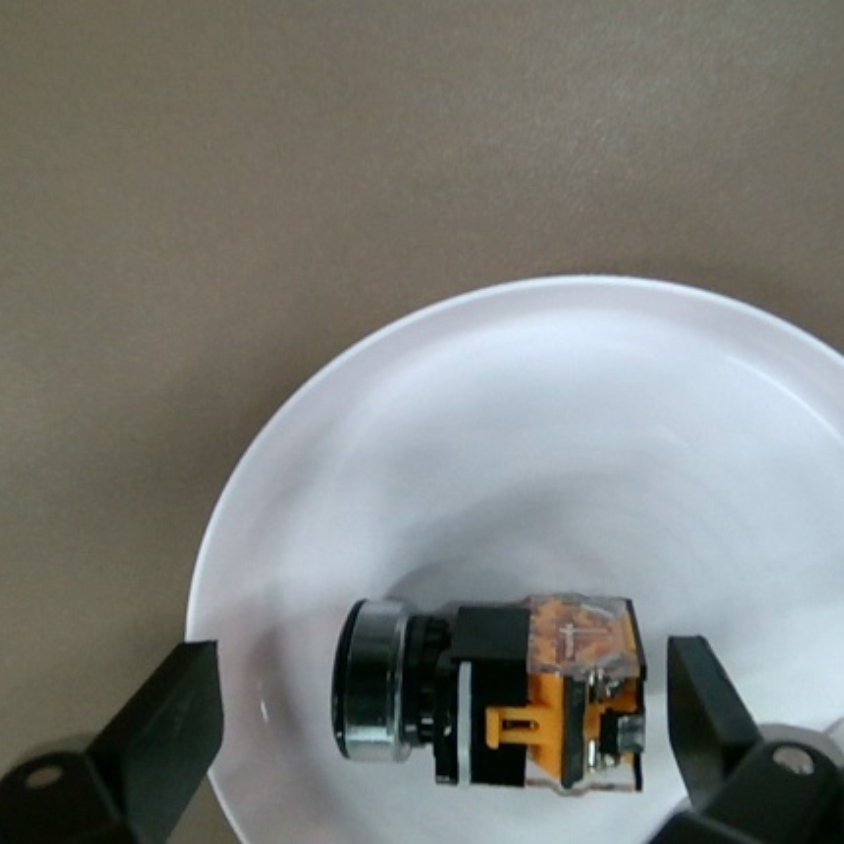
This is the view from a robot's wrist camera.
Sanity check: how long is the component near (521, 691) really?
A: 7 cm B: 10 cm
A
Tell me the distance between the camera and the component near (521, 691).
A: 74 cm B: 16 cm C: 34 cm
B
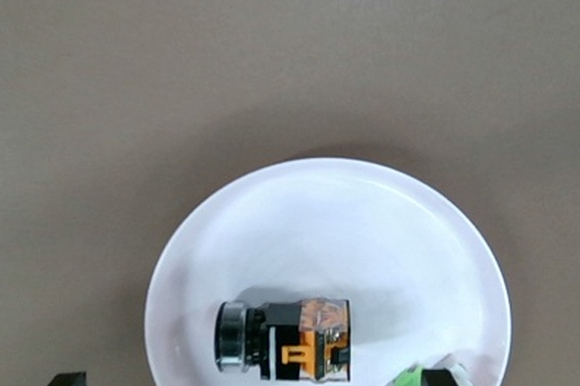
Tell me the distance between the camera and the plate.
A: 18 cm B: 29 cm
B
